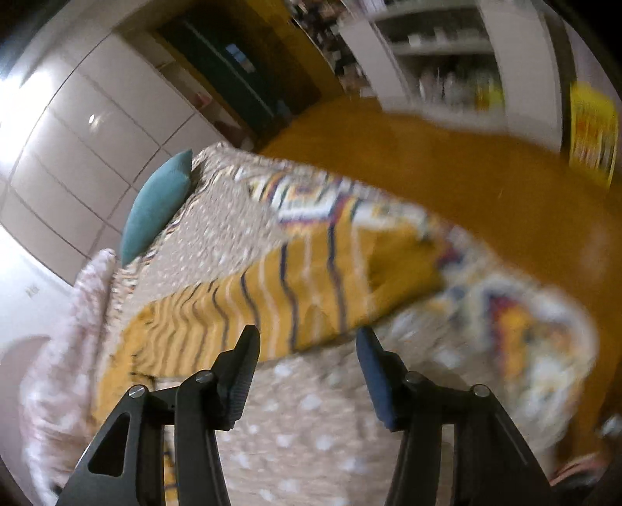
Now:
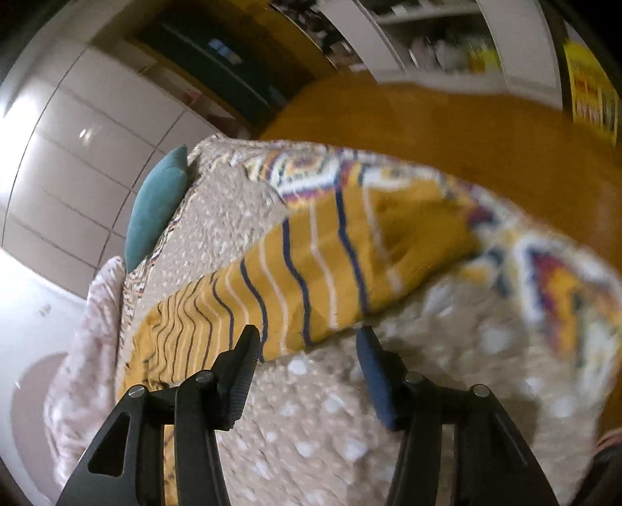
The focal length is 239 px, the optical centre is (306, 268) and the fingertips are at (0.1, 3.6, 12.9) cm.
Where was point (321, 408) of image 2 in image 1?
[301, 406]
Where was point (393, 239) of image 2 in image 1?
[373, 271]
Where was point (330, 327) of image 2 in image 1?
[313, 339]
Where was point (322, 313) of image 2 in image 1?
[308, 326]
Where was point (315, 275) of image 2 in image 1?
[305, 295]
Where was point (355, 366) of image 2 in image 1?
[331, 372]
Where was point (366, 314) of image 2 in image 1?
[343, 331]
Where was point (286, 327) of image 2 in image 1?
[276, 336]
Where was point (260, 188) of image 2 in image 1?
[262, 208]
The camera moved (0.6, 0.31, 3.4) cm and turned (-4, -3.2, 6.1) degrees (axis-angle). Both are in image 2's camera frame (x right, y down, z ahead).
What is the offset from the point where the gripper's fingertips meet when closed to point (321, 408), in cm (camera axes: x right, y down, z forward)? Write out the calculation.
Same point in image 1: (301, 406)
Lens distortion: noticeable, but triangulation still works here
With the camera's turn undone = (301, 406) rotated by (4, 3.2, -6.1) degrees = (328, 384)
Disparity in y = 384 − 408 = -24 px
Pixels from centre = 384 − 268 = 116 px
Depth = (focal length × move down − pixels from centre × move ahead) / disparity = (239 × 0.31 − 116 × 3.4) / (-24) = (74.09 − 394.4) / (-24) = -320.31 / (-24) = 13.3 cm
Right of the camera ≈ 0.9 cm
Down from the camera ≈ 8.9 cm
From the fingertips = (right, down, depth) − fingertips = (0.9, 8.9, 13.3) − (0.1, 3.6, 12.9) = (0.8, 5.3, 0.4) cm
Would closing now pinch that exact spot? no
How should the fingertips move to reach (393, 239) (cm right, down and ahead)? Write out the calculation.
Same point in image 1: (373, 271)
Lens distortion: small
With the camera's turn undone = (373, 271) rotated by (4, 3.2, -6.1) degrees = (387, 246)
Disparity in y = 246 − 239 = 7 px, too small to triangulate
Depth ≈ 13.6 cm
Right of the camera ≈ 5.2 cm
Down from the camera ≈ -1.7 cm
From the fingertips = (right, down, depth) − fingertips = (5.2, -1.7, 13.6) − (0.1, 3.6, 12.9) = (5.1, -5.3, 0.7) cm
Would closing now pinch that exact spot? no
